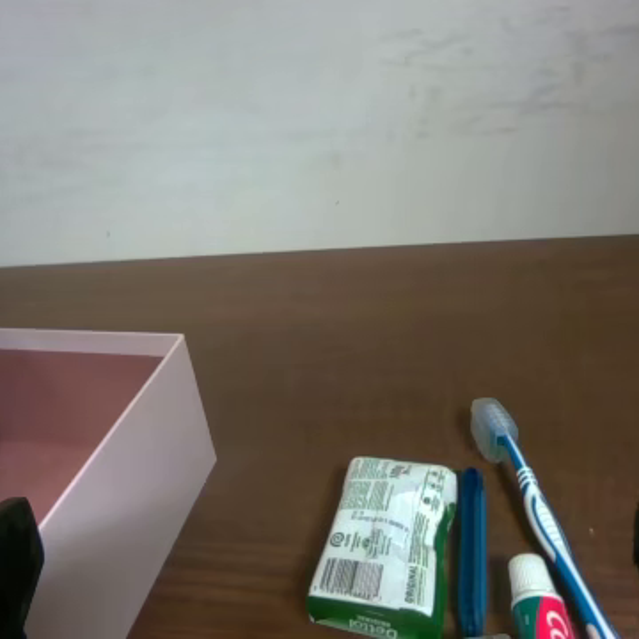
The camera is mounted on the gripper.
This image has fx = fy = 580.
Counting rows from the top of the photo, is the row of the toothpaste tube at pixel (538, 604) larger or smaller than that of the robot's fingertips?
larger
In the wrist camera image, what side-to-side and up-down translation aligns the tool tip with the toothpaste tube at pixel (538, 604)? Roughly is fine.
right by 4 in, down by 5 in
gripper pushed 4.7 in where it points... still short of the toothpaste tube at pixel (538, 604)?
no
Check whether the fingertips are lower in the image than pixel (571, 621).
no
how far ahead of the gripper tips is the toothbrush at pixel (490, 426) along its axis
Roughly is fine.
8 in
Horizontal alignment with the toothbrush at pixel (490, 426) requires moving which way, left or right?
right
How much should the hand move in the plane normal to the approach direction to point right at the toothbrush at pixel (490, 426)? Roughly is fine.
right by 4 in, down by 5 in
